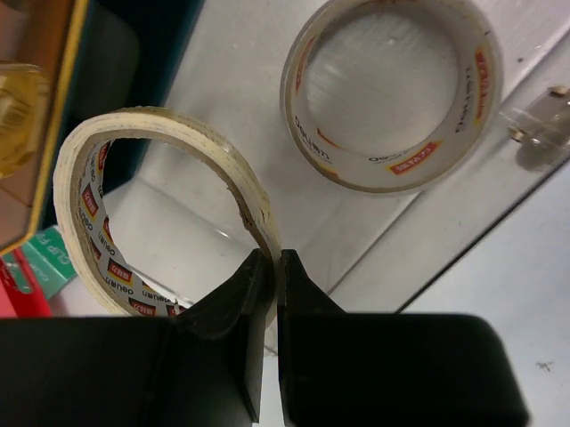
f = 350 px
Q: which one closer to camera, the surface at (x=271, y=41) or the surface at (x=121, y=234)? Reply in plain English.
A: Between the surface at (x=271, y=41) and the surface at (x=121, y=234), the lens is nearest to the surface at (x=271, y=41).
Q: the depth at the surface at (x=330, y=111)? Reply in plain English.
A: The surface at (x=330, y=111) is at a depth of 7.4 inches.
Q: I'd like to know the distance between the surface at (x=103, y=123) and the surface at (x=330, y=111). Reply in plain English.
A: The surface at (x=330, y=111) lies at a distance from the surface at (x=103, y=123) of about 4.6 inches.
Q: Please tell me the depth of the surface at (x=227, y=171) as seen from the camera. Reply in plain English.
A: The surface at (x=227, y=171) sits 4.4 inches from the camera.
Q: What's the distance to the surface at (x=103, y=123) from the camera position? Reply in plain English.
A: The distance from the camera to the surface at (x=103, y=123) comes out to 4.3 inches.
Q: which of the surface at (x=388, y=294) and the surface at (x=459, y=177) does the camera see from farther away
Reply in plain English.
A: Of the pair the surface at (x=388, y=294) and the surface at (x=459, y=177), the one farther out is the surface at (x=388, y=294).
